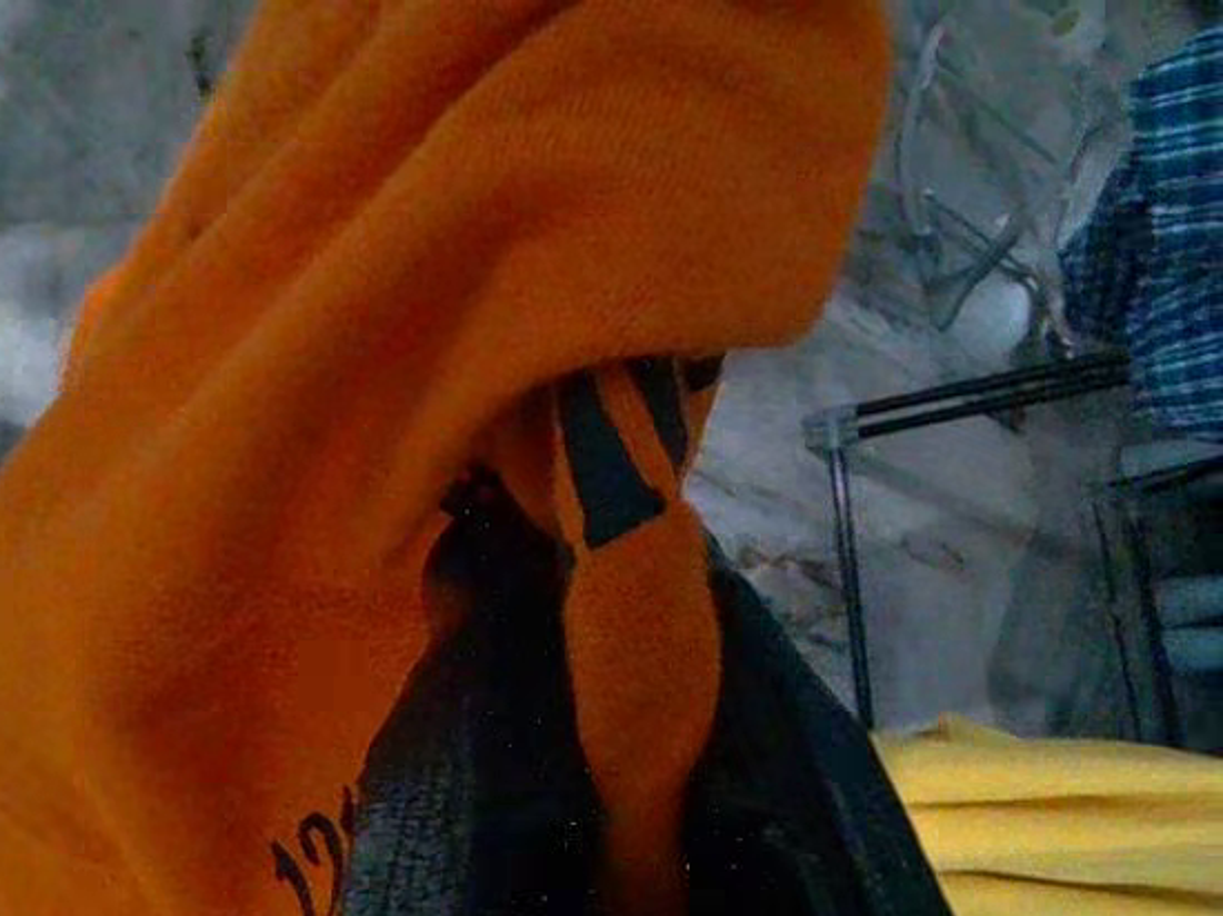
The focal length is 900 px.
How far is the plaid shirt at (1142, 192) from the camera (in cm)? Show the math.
Real size ≈ 18.6 cm
Edges: (1142, 74), (1142, 410)
Size in the image = 410 - 74 = 336 px
Depth = focal length * real size / size in the image = 900 * 18.6 / 336 = 49.8 cm
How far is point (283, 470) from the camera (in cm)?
8.4
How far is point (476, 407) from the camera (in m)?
0.071
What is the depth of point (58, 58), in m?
0.746
